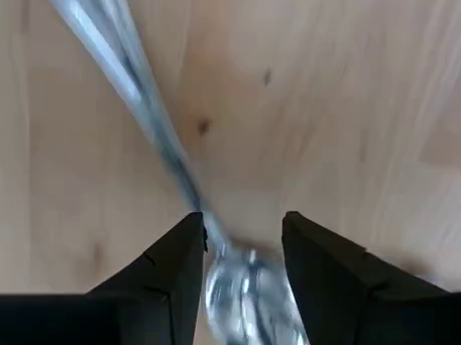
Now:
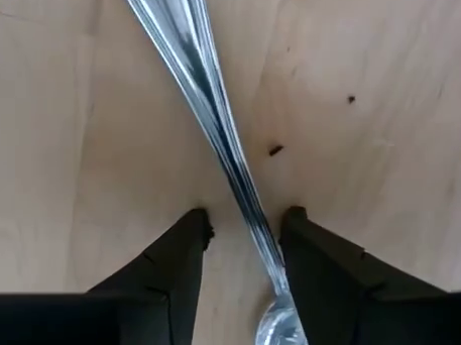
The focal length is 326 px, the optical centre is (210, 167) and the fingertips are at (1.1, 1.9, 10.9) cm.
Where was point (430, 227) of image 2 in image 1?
[346, 189]
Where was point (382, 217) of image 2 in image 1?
[305, 182]
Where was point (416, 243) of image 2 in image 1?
[337, 203]
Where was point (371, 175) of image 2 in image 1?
[292, 145]
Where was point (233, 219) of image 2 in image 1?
[174, 194]
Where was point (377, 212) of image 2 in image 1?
[300, 177]
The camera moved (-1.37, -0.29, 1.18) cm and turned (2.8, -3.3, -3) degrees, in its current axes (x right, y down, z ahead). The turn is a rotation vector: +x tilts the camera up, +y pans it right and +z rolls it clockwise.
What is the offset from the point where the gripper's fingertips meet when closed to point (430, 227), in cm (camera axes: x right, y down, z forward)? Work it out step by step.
Same point in image 1: (346, 189)
Lens distortion: small
With the camera's turn undone = (346, 189) rotated by (-2.8, 3.3, 3) degrees = (368, 214)
Parallax in x = 368 - 430 = -62 px
Pixels from centre = 368 - 210 = 158 px
Depth = (focal length × move right - pixels from centre × move ahead) / parallax = (326 × (-1.37) - 158 × 1.18) / (-62) = (-446.62 - 186.44) / (-62) = -633.06 / (-62) = 10.2 cm
Right of the camera = (x - centre x) × depth / focal length = (430 - 210) × 10.2 / 326 = 6.9 cm
Down from the camera = (y - centre y) × depth / focal length = (227 - 167) × 10.2 / 326 = 1.9 cm
From the fingertips = (right, down, depth) - fingertips = (6.9, 1.9, 10.2) - (1.1, 1.9, 10.9) = (5.8, 0.0, -0.7) cm
Would closing now pinch that exact spot? no
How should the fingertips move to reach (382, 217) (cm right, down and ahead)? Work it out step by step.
Same point in image 1: (305, 182)
Lens distortion: small
With the camera's turn undone = (305, 182) rotated by (-2.8, 3.3, 3) degrees = (325, 204)
Parallax in x = 325 - 382 = -57 px
Pixels from centre = 325 - 210 = 115 px
Depth = (focal length × move right - pixels from centre × move ahead) / parallax = (326 × (-1.37) - 115 × 1.18) / (-57) = (-446.62 - 135.7) / (-57) = -582.32 / (-57) = 10.2 cm
Right of the camera = (x - centre x) × depth / focal length = (382 - 210) × 10.2 / 326 = 5.4 cm
Down from the camera = (y - centre y) × depth / focal length = (217 - 167) × 10.2 / 326 = 1.6 cm
From the fingertips = (right, down, depth) - fingertips = (5.4, 1.6, 10.2) - (1.1, 1.9, 10.9) = (4.3, -0.3, -0.7) cm
Would closing now pinch that exact spot? maybe
